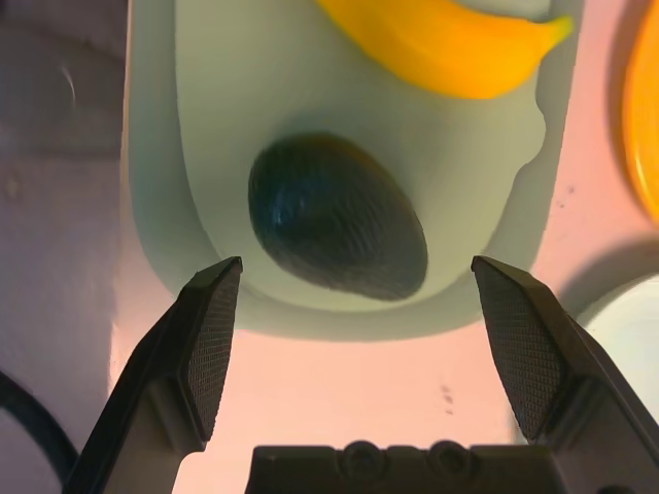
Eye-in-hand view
Guess how far the surface at [130, 325] is from the lens. Tell me briefly. Answer: Maybe 20.1 centimetres.
The surface at [427, 389] is how far from the camera? Answer in a sentence. Answer: I'd estimate 22.7 centimetres.
Distance of the surface at [432, 337] from the lens? Tell me briefly. Answer: About 22.1 centimetres.
How far from the camera would you say the surface at [615, 219] is? Tell me briefly. Answer: Estimated at 22.6 centimetres.
The surface at [226, 291] — depth? Tell me briefly. Answer: Looks like 11.1 centimetres.
For this image, determine the depth of the surface at [290, 409]. Answer in a sentence. Answer: Its depth is about 21.6 centimetres.
Could you estimate how far the surface at [571, 239] is from the camera? Tell me briefly. Answer: About 22.3 centimetres.
